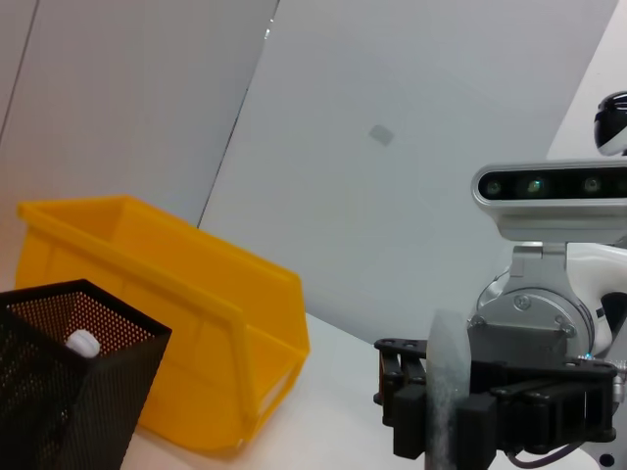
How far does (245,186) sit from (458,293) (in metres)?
0.332

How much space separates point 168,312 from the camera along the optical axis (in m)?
0.412

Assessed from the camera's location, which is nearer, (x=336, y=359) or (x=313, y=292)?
(x=336, y=359)

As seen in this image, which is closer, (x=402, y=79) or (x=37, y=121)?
(x=37, y=121)

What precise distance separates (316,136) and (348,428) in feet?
1.363

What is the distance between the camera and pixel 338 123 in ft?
2.673

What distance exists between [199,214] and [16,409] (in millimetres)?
578

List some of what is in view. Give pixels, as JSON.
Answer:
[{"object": "knife", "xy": [447, 401]}]

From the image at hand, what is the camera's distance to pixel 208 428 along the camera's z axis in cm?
42.1

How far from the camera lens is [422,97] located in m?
0.785

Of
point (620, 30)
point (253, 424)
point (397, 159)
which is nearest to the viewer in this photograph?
point (253, 424)

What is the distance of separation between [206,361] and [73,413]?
0.123 meters

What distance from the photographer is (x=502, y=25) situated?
29.60 inches

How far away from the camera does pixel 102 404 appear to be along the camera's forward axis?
0.316 m

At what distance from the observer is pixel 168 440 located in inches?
17.20

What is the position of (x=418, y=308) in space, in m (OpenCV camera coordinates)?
(0.154, 0.098, 0.823)

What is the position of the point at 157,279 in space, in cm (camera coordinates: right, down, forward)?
(-10.2, 2.9, 40.8)

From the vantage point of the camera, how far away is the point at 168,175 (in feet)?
2.406
